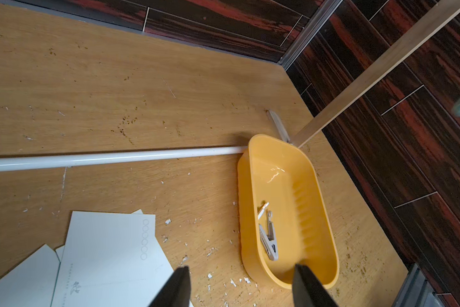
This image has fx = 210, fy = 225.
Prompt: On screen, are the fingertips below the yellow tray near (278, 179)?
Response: Yes.

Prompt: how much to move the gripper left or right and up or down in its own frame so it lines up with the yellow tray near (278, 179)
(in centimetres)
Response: right 8.6, then down 16.0

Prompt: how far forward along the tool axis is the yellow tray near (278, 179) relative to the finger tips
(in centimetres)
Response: 32.4

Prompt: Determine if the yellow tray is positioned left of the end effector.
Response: No.

